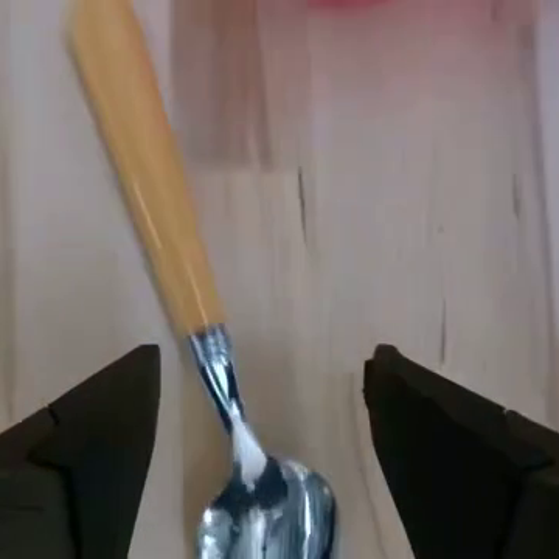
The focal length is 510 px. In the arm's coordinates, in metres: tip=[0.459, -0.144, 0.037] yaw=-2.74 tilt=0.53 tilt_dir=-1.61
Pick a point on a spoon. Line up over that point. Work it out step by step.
Spoon: at (267, 519)
Spot straight below the gripper: (223, 362)
Gap right in the image ≈ 0.012 m
Gap up in the image ≈ -0.041 m
Image right, in the arm's axes = (cos(yaw), sin(yaw)) = (cos(-2.74), sin(-2.74)) = (-0.920, -0.391)
Image up, in the arm's axes = (-sin(yaw), cos(yaw)) = (0.391, -0.920)
Move = gap right · image right + gap up · image up = 0.012 · (-0.920, -0.391) + (-0.041) · (0.391, -0.920) = (-0.027, 0.033) m
Goal = tip + move = (0.459, -0.144) + (-0.027, 0.033) = (0.432, -0.111) m
Distance to move = √((-0.027)² + 0.033²) = 0.043 m
Already lined up (within 0.02 m)? 0.043 ≥ 0.02, so no
